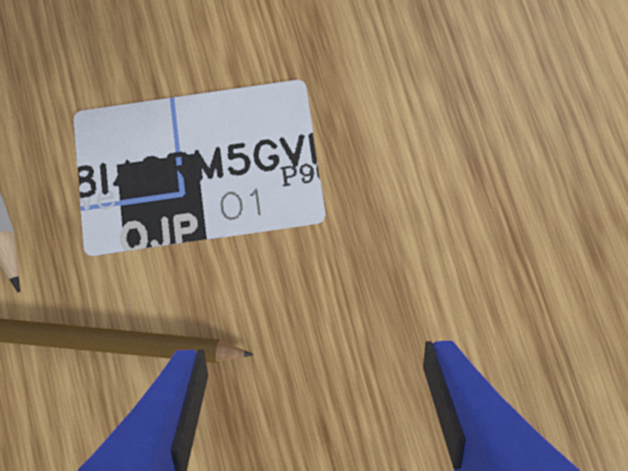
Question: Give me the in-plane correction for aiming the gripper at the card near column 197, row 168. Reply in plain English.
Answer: You point straight at the card near column 197, row 168 after moving 40 mm to the left and 0 mm up.

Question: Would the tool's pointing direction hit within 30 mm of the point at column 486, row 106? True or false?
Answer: False

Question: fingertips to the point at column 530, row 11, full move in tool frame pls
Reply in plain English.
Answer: In the tool frame, the point at column 530, row 11 is offset from the fingertips by 84 mm to the right, 50 mm up and 132 mm forward.

